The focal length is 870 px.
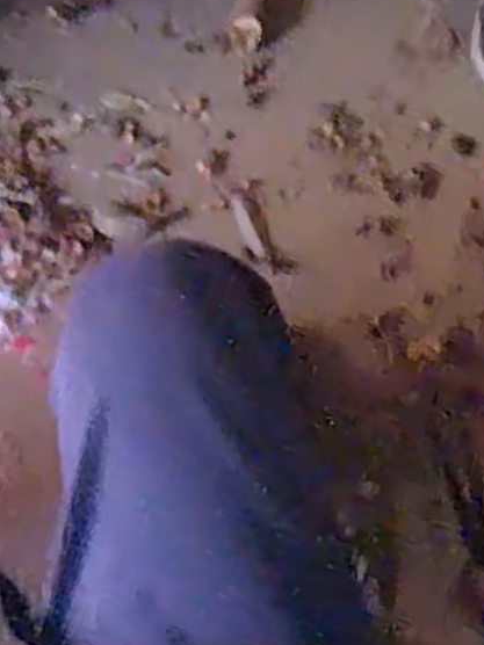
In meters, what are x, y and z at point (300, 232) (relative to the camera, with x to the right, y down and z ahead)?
(0.061, -0.096, 0.916)

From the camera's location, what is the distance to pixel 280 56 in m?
0.94

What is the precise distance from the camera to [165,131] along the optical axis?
3.042ft

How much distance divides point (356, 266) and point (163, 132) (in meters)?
0.25

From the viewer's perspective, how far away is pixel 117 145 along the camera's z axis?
3.021 ft

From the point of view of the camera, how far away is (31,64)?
0.92 m

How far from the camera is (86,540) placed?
0.44 m

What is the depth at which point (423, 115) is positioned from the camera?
0.94m

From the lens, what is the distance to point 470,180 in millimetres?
930

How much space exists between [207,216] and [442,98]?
11.45 inches

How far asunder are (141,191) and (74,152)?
0.277 feet

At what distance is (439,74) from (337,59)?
4.46 inches

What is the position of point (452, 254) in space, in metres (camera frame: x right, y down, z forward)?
(0.223, -0.073, 0.921)

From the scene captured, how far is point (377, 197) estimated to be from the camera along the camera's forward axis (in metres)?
0.93

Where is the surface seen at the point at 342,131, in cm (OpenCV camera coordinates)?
(11.1, -21.0, 93.9)

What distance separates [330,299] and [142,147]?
0.26 m

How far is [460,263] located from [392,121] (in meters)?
0.17

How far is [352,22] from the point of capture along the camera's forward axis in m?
0.95
